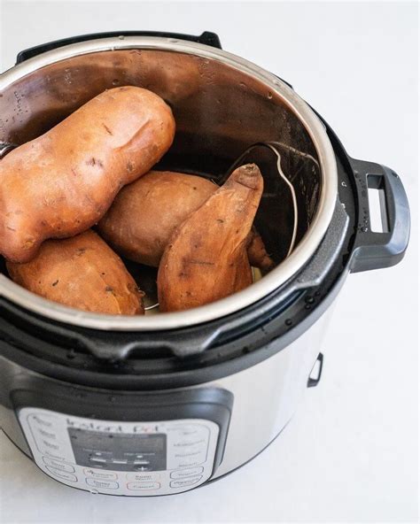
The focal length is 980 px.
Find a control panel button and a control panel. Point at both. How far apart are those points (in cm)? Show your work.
Control panel button: at (186, 473), depth ≈ 73.5 cm
Control panel: at (120, 451), depth ≈ 68.5 cm
Offset across the image ≈ 5.1 cm
Depth offset = 73.5 − 68.5 = 5.0 cm
Total distance = √(offset across the image² + depth offset²) = √(5.1² + 5.0²) = 7.1 cm
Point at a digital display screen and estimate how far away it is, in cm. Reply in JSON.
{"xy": [119, 450], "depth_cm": 68.3}
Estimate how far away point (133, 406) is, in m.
0.639
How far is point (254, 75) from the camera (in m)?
0.779
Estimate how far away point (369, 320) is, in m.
0.947
